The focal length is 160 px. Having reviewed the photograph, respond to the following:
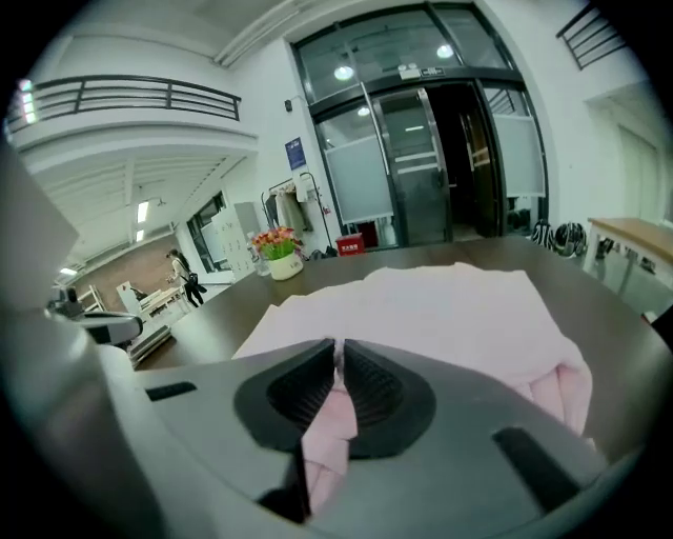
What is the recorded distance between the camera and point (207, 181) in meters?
2.933

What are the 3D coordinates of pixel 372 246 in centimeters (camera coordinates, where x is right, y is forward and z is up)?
(59.8, 273.8, 29.8)

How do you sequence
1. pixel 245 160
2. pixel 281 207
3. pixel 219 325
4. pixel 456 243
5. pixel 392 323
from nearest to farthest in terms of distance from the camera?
1. pixel 392 323
2. pixel 219 325
3. pixel 456 243
4. pixel 281 207
5. pixel 245 160

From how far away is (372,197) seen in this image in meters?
2.332

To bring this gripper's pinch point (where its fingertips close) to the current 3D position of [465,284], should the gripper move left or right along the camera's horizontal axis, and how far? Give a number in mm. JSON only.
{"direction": "right", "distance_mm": 252}

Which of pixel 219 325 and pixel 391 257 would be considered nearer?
pixel 219 325

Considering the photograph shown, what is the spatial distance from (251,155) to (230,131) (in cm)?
61.0

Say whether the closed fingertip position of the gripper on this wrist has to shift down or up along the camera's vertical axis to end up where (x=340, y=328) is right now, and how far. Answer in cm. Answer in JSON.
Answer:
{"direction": "down", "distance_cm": 5.3}

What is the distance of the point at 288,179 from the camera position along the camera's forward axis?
6.842ft

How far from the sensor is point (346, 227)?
275.3cm

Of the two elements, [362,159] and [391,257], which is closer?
[391,257]

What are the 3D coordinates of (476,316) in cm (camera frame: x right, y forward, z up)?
(19.9, 18.0, -7.6)

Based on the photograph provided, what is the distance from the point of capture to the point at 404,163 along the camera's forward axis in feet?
6.366

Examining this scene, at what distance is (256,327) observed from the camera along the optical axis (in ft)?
0.994

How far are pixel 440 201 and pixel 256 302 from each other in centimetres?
250.2

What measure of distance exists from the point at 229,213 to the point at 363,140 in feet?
8.430

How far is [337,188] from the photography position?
8.117 ft

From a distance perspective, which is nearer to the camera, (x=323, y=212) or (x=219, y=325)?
(x=219, y=325)

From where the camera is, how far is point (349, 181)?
235.3 cm

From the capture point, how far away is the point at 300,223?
2.192 meters

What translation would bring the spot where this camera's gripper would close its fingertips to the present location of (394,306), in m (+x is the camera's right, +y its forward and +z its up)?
(0.106, 0.160, -0.023)

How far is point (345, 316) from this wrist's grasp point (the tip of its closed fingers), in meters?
0.174

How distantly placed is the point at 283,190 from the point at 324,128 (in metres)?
1.250

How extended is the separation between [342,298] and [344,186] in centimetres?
247.2

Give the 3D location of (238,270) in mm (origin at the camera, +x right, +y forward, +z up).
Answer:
(-2135, 3039, -132)

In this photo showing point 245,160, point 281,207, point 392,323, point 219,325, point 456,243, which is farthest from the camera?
point 245,160

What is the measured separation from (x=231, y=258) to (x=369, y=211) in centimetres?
287.9
